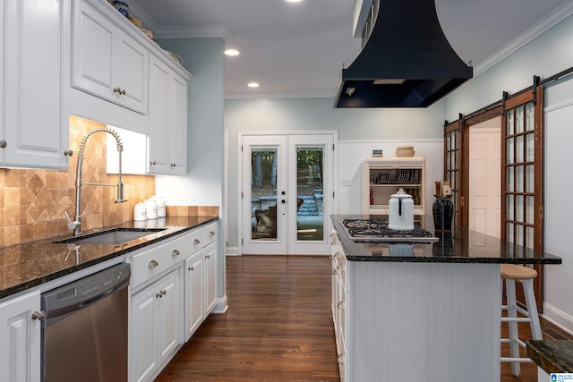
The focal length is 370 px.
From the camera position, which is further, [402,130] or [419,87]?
[402,130]

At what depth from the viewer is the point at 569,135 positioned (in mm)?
3059

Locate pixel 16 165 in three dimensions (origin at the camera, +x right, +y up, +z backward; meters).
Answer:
(-1.14, 0.11, -1.55)

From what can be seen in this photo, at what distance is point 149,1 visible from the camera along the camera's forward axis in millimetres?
3039

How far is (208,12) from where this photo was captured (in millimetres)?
3230

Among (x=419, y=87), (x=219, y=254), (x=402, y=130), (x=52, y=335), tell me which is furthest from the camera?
(x=402, y=130)

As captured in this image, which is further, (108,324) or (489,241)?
(489,241)

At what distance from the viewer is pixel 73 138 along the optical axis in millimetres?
2361

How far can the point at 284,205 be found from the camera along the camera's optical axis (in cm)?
620

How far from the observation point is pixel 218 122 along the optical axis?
3537 millimetres

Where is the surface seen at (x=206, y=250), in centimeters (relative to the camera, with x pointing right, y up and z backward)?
(-70, -52, -321)

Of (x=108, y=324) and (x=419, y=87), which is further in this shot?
(x=419, y=87)

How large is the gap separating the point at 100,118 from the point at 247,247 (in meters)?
4.38

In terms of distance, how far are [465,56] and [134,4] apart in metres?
3.66

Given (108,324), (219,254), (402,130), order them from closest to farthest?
1. (108,324)
2. (219,254)
3. (402,130)

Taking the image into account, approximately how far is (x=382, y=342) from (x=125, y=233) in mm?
1912

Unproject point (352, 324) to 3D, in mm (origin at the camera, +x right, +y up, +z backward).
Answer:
(330, -669, -1839)

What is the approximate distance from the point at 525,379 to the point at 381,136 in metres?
4.27

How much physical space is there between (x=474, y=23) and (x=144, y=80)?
119 inches

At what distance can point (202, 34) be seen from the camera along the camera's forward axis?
11.8 feet

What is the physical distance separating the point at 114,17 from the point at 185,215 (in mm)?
1841

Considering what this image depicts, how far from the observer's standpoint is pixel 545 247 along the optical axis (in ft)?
11.1

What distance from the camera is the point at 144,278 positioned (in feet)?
6.66
